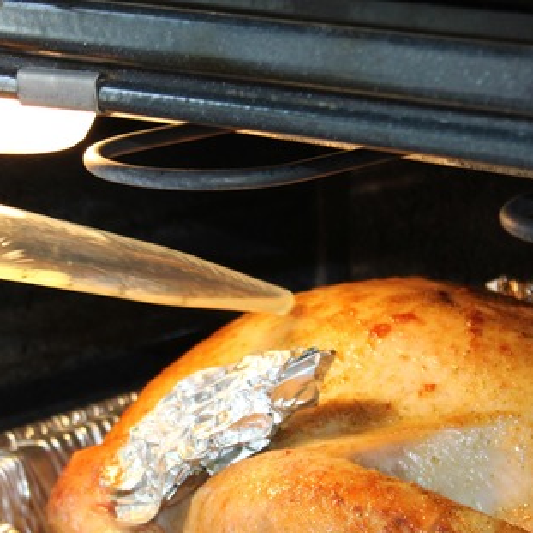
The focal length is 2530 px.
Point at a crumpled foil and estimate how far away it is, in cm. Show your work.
Pixel: (209, 425)
Endpoints: (112, 491), (323, 350)
Size in pixels = sqrt((323 - 112)^2 + (491 - 350)^2) = 254 px
Real size ≈ 10.9 cm
Depth = focal length * real size / size in pixels = 2530 * 10.9 / 254 = 108.6 cm
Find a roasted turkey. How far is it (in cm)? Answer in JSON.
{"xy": [485, 518], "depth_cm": 98.3}
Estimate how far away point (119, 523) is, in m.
1.112
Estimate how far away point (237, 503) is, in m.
1.046
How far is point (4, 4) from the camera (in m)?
0.900
